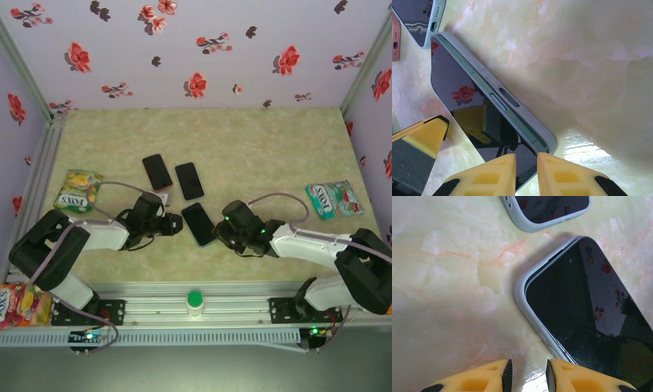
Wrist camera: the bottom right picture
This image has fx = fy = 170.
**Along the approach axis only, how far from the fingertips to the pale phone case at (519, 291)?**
20 millimetres.

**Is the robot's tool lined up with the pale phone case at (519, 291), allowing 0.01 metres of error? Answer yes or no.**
No.

